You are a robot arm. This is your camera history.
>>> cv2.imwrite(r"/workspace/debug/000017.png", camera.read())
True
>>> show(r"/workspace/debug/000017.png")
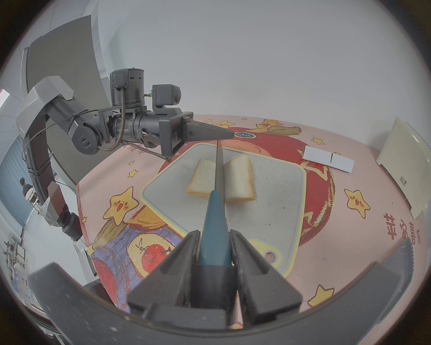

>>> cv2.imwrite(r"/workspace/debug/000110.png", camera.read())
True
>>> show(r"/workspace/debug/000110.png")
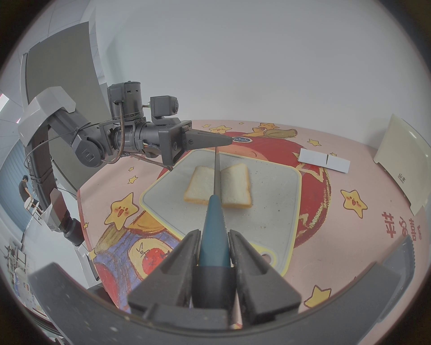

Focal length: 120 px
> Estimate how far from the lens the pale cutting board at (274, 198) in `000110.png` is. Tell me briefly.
It's about 16.4 centimetres away.
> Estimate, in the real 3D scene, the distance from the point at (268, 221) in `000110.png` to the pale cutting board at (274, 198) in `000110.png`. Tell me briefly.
Approximately 4.1 centimetres.
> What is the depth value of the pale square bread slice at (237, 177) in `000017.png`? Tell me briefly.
Estimated at 18.0 centimetres.
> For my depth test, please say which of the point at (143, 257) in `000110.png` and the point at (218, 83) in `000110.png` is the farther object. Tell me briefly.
It's the point at (218, 83) in `000110.png`.
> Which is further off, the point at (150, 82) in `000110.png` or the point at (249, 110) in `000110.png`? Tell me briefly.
My answer is the point at (150, 82) in `000110.png`.
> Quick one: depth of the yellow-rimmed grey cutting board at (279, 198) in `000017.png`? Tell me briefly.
It's about 15.5 centimetres away.
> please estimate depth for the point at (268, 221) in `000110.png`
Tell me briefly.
13.8 centimetres from the camera.
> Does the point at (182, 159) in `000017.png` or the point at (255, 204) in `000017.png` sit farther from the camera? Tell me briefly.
I think the point at (182, 159) in `000017.png`.
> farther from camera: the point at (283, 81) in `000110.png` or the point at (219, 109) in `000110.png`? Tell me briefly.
The point at (219, 109) in `000110.png` is more distant.
